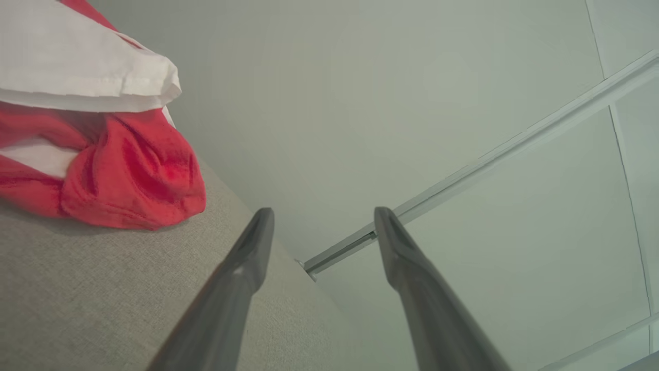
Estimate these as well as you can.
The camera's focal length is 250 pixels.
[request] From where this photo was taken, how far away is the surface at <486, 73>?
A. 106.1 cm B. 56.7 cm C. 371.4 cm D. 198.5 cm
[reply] B.
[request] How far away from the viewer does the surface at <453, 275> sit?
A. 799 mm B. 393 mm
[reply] A.
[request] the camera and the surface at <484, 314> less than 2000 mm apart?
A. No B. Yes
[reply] B.
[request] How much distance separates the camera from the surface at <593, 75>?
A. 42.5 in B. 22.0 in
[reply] B.
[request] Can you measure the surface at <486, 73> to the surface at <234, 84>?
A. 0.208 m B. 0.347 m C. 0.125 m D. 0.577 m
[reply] D.
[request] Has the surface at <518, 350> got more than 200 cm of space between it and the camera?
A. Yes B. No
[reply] B.
